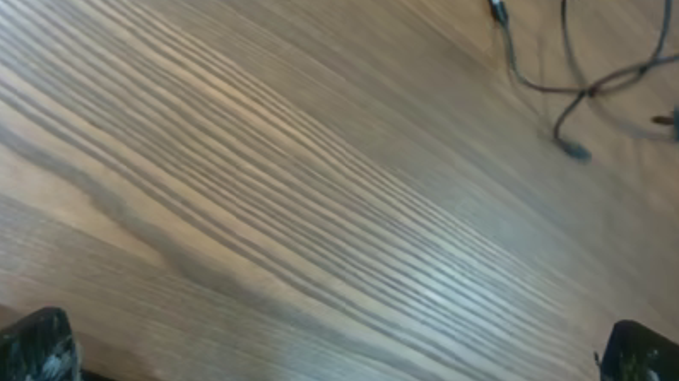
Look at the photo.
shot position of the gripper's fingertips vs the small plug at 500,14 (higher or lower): lower
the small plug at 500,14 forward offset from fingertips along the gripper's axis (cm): 41.8
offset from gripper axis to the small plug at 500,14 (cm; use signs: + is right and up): [+13.4, -3.8]
